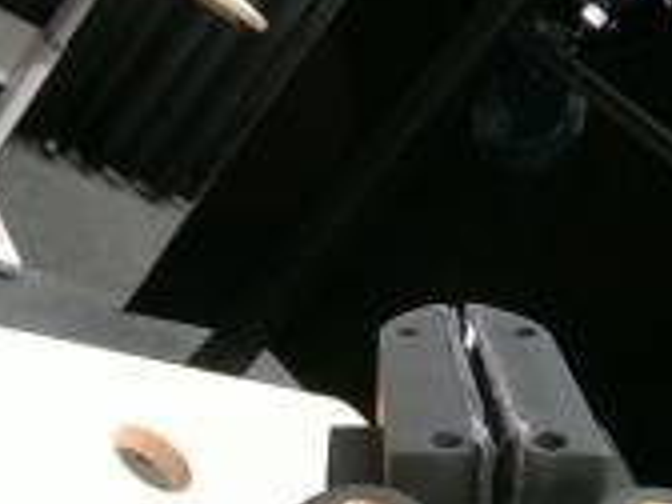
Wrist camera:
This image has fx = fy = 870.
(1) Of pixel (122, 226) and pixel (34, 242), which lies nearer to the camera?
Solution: pixel (34, 242)
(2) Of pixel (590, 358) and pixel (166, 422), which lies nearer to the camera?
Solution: pixel (166, 422)
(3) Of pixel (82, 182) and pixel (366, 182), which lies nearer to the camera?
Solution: pixel (366, 182)
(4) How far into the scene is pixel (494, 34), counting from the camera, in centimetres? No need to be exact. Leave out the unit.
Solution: 159
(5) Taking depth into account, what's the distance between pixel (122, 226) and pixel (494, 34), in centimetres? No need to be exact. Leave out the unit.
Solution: 130
